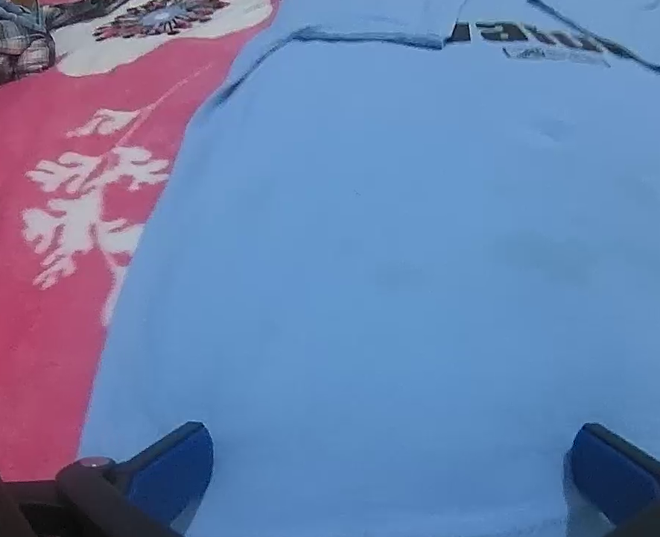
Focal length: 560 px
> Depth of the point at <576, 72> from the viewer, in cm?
Approximately 33.3 cm.
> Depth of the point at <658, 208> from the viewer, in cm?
Approximately 21.5 cm.
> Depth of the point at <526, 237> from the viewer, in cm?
Approximately 20.4 cm.
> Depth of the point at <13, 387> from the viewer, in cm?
Approximately 16.4 cm.
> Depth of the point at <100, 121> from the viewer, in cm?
Approximately 29.7 cm.
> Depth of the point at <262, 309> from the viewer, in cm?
Approximately 18.5 cm.
